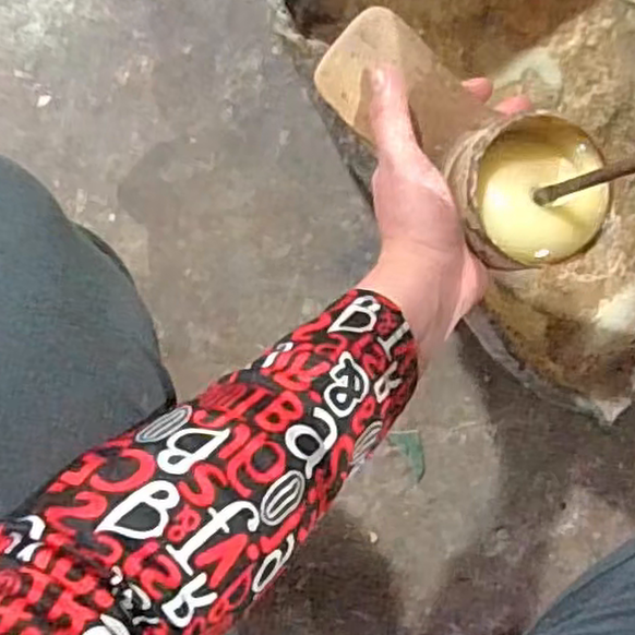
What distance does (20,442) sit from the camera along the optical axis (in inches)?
11.70

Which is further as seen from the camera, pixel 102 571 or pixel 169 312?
pixel 169 312

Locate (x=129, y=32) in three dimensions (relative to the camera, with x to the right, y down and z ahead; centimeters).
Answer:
(-14.3, -22.2, 63.8)

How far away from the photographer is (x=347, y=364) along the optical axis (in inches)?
13.49

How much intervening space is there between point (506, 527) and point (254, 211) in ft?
1.096

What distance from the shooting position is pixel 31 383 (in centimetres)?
29.9

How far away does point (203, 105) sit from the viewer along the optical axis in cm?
63.7

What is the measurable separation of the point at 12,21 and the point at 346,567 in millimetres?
505

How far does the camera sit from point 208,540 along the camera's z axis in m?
0.288

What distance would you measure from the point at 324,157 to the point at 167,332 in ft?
0.617

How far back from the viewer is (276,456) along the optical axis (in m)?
0.312

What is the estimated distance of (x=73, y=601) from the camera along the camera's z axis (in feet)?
0.826

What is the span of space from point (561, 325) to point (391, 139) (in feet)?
0.899

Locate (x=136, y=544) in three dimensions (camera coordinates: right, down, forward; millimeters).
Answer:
(-62, 81, 277)

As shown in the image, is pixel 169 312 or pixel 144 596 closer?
pixel 144 596

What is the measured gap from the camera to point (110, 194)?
2.084ft

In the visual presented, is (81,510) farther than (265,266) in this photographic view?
No

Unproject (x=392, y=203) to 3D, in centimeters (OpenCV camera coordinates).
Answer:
(4.0, -5.7, 39.2)

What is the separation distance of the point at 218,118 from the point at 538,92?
0.258 meters

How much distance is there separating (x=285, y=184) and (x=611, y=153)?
0.880 ft

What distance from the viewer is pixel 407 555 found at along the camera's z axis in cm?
62.1
